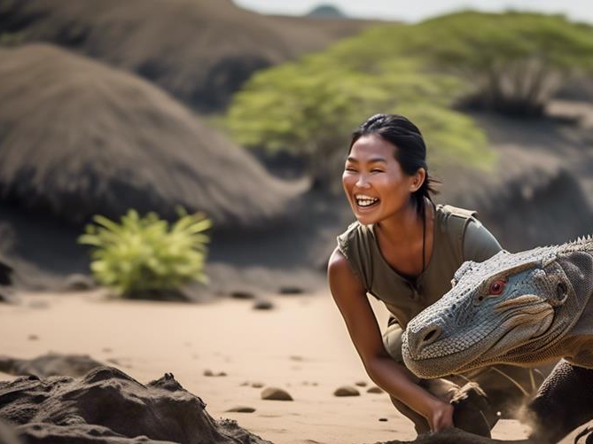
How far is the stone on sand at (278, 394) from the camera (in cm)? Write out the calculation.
Edge pixels: (260, 394), (291, 395)
Real size ≈ 17.4 cm
Size in pixels = sqrt((291 - 260)^2 + (395 - 394)^2) = 31 px
Focal length ≈ 1130 px
Depth = focal length * real size / size in pixels = 1130 * 17.4 / 31 = 634.3 cm
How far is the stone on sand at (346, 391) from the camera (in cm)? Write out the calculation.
Edge pixels: (333, 392), (360, 392)
Real size ≈ 16.0 cm
Size in pixels = 360 - 333 = 27 px
Depth = focal length * real size / size in pixels = 1130 * 16.0 / 27 = 669.6 cm
